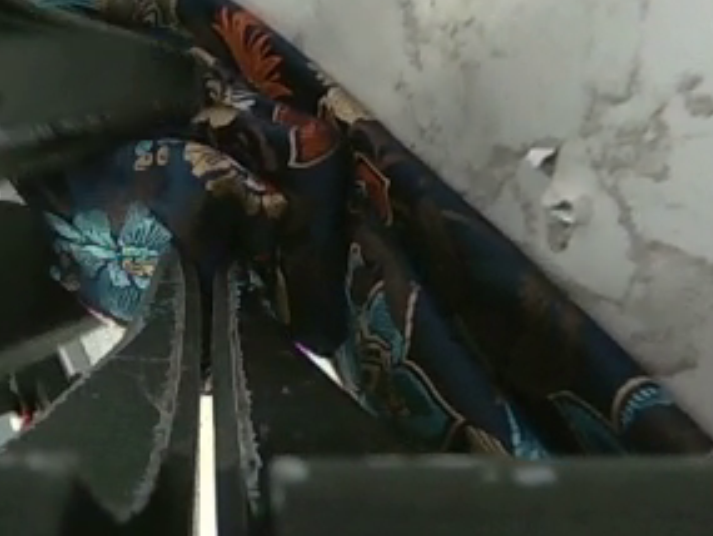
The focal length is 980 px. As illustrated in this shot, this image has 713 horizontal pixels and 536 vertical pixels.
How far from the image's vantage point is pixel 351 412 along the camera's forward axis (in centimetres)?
9.1

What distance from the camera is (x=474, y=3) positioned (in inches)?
4.21

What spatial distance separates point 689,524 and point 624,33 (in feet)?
0.21

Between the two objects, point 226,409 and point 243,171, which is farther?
point 243,171

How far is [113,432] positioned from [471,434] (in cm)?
4.9

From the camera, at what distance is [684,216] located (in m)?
0.09

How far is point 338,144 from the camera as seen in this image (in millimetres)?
134

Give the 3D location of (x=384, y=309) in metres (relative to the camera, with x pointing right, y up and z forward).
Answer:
(0.003, -0.005, 0.131)

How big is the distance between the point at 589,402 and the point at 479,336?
0.02 meters

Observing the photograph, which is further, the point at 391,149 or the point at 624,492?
the point at 391,149

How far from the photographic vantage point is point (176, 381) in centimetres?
9.5

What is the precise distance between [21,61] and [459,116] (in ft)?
0.24

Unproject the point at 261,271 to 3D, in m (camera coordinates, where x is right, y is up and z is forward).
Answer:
(-0.014, 0.000, 0.140)

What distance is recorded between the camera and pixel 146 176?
0.14 metres

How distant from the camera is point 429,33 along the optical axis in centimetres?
11.5

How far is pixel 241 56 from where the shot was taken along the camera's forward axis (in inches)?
5.94

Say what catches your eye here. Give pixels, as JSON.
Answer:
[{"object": "tie", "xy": [431, 279]}]

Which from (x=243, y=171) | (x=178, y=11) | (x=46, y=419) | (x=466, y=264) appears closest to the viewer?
(x=46, y=419)
